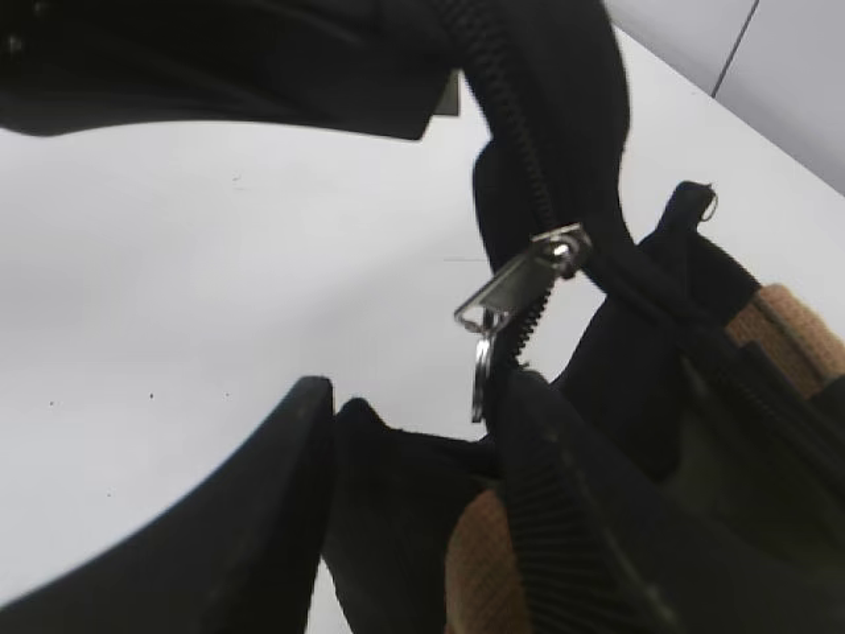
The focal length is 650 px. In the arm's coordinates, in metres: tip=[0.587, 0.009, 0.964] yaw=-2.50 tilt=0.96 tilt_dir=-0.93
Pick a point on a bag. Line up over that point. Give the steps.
Bag: at (629, 542)
Spot straight below the gripper: (413, 574)
Error right in the image ~ 0.021 m
Error up in the image ~ -0.028 m (measured parallel to the ground, though from here the point appears above the landing spot)
Image right, in the arm's axes = (cos(yaw), sin(yaw)) = (cos(-2.50), sin(-2.50)) = (-0.801, -0.598)
Image up, in the arm's axes = (-sin(yaw), cos(yaw)) = (0.598, -0.801)
Move = error right * image right + error up * image up = 0.021 * (-0.801, -0.598) + (-0.028) * (0.598, -0.801) = (-0.034, 0.010) m
Goal = tip + move = (0.587, 0.009) + (-0.034, 0.010) = (0.553, 0.019) m
Distance to move = sqrt((-0.034)**2 + 0.010**2) = 0.035 m
Lined up already (within 0.02 m)? 0.035 >= 0.02, so no
